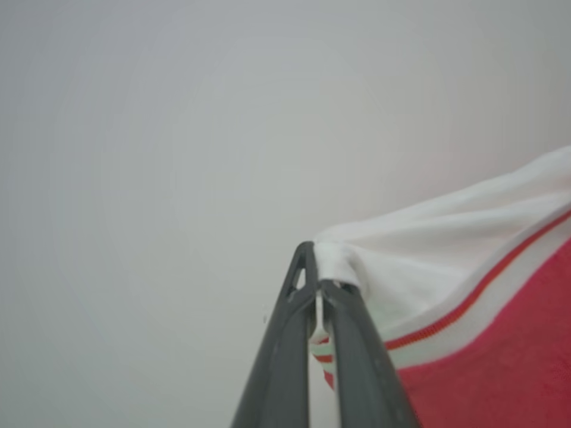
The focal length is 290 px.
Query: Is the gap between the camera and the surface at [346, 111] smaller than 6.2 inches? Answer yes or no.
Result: No
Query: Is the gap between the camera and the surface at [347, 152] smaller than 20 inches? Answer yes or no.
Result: Yes
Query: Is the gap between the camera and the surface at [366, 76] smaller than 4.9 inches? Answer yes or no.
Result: No
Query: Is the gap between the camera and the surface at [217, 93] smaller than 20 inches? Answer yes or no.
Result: Yes
